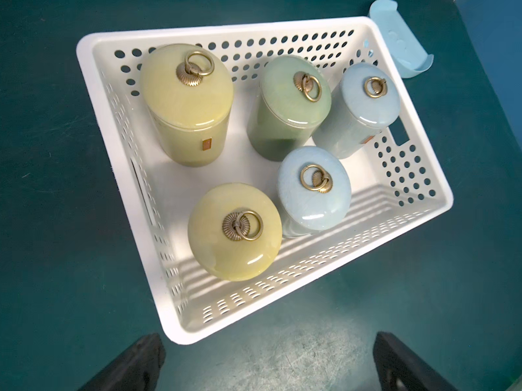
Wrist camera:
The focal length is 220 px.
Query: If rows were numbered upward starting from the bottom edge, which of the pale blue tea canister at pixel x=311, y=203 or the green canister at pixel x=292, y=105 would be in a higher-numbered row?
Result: The green canister
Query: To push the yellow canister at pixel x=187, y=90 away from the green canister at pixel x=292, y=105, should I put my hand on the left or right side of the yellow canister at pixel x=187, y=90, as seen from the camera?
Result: Right
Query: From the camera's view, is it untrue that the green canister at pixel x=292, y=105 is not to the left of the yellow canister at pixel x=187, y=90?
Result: No
